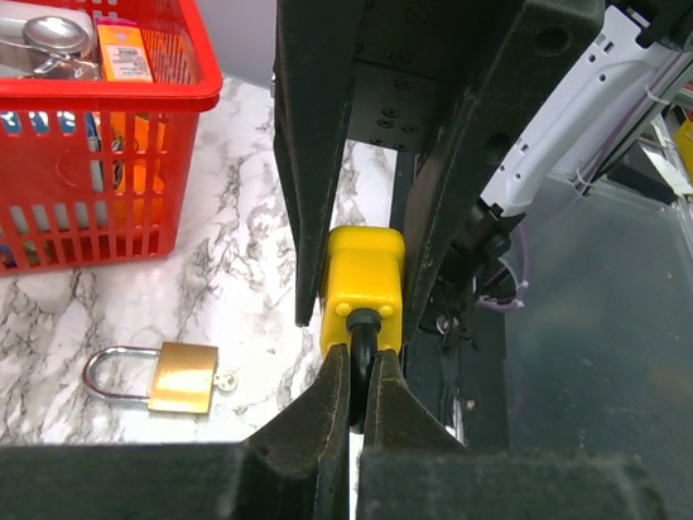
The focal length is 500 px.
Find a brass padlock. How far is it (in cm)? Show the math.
Pixel: (186, 365)
Endpoints: (84, 370), (213, 380)
Size in the image = sqrt((213 - 84)^2 + (380 - 370)^2) = 129 px
Actual size: about 11.0 cm
Depth = focal length * actual size / size in the image = 500 * 11.0 / 129 = 42.6 cm
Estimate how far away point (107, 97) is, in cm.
30.8
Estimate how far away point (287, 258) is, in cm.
57.4
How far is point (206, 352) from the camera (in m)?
0.47
